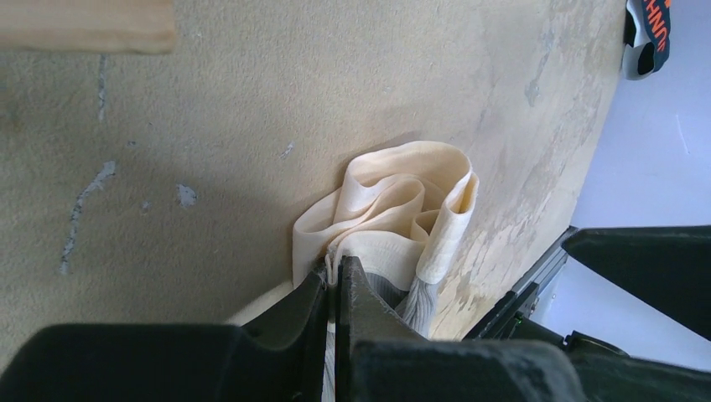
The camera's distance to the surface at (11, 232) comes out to 0.079 meters.
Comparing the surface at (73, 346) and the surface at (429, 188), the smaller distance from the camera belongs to the surface at (73, 346).
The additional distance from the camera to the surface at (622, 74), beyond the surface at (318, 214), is 0.377 meters.
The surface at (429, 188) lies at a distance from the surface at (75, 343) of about 0.143 meters.
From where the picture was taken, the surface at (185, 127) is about 0.098 meters away.
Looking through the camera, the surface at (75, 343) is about 0.033 meters away.
